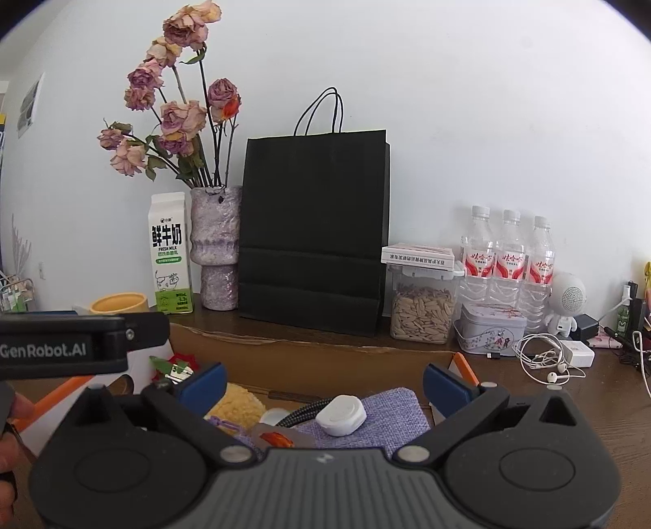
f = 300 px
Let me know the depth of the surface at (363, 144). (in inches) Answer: 16.5 inches
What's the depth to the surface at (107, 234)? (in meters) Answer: 0.777 meters
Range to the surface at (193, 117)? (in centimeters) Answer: 39.9 centimeters
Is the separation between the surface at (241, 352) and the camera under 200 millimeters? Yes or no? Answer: no
